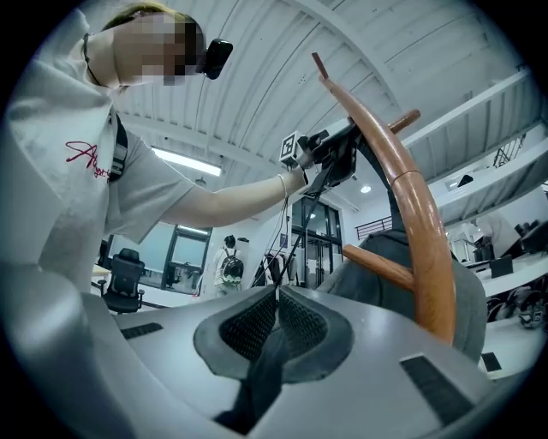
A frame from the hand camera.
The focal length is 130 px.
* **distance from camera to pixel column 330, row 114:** 122 cm.
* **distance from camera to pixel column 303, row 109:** 121 cm.
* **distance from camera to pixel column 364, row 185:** 486 cm.
